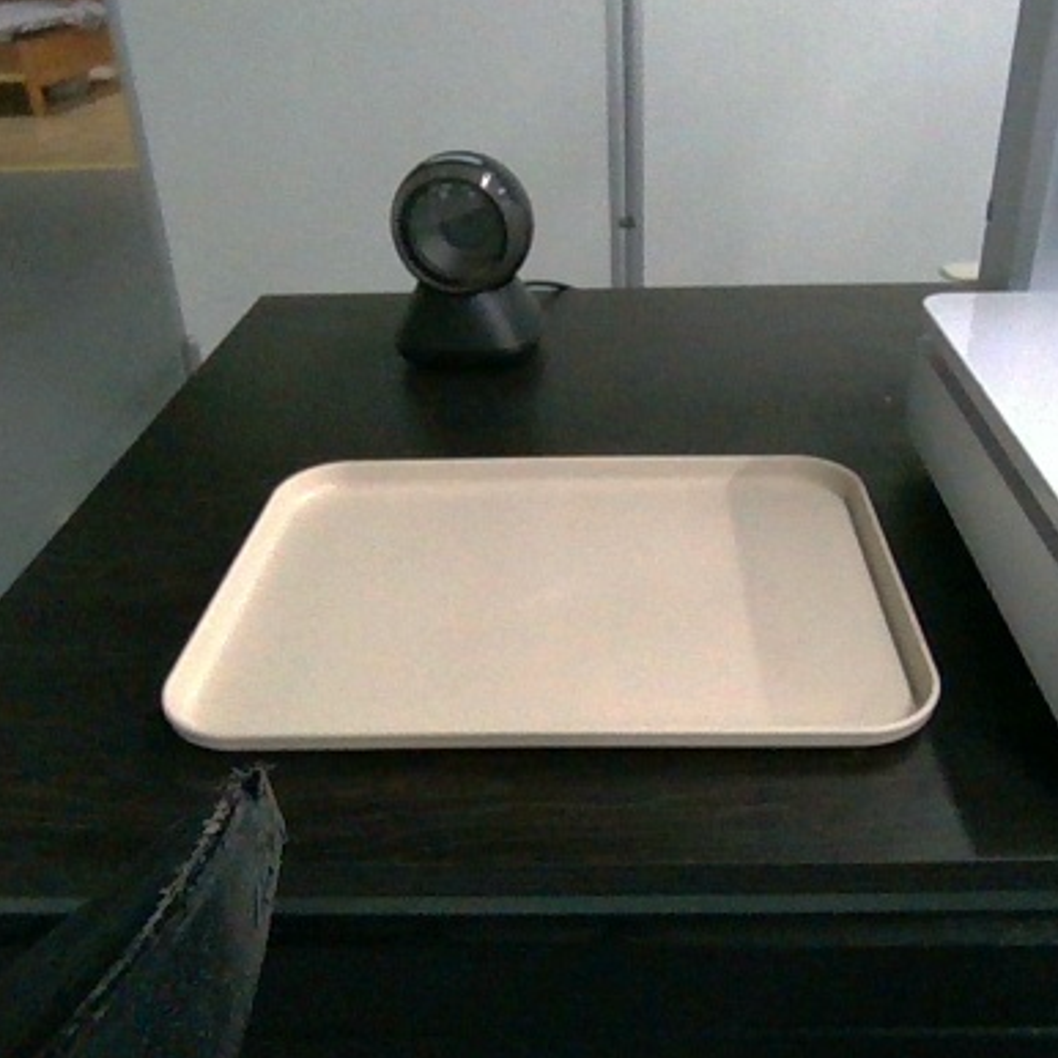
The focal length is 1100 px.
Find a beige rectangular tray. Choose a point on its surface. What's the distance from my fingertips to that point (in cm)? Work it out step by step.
Where the fingertips would meet: pixel (717, 785), depth: about 10.0 cm
Beige rectangular tray: pixel (491, 601), depth: about 49.9 cm
Ahead = object depth - fingertip depth = 49.9 - 10.0 = 39.9 cm
Right of the fingertips: about -6.8 cm
Down from the fingertips: about 0.6 cm
Straight-line distance = sqrt(ahead^2 + right^2 + down^2) = sqrt(39.9^2 + (-6.8)^2 + 0.6^2) = 40.5 cm
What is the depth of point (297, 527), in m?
0.558
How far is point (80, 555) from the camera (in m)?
0.543
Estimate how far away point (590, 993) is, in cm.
37.6
